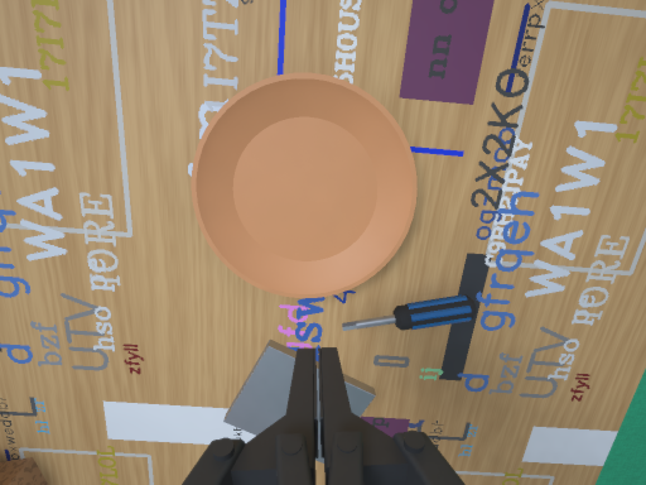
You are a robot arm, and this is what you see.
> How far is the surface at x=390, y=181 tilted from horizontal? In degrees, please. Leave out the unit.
27
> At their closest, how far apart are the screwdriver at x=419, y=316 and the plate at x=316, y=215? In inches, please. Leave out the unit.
1
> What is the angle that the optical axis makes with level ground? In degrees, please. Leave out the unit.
73
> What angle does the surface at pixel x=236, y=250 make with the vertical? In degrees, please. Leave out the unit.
61
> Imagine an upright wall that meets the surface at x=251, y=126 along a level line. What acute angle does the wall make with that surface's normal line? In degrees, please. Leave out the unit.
27
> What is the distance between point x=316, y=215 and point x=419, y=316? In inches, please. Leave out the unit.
4
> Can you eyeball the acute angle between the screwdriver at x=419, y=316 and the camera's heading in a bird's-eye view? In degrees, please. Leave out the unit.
83
